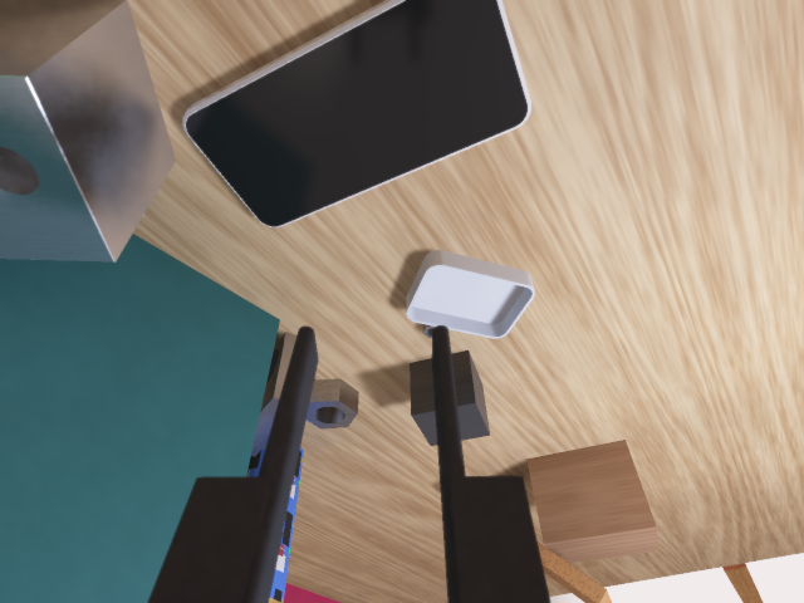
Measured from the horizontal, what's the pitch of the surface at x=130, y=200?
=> About 90°
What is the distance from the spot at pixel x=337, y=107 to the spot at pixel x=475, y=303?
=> About 15.6cm
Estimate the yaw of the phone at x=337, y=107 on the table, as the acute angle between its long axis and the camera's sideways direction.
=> About 25°
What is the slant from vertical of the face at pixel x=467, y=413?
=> About 90°
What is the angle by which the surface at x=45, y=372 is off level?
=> About 90°
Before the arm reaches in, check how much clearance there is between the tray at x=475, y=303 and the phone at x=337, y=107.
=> About 5.7cm
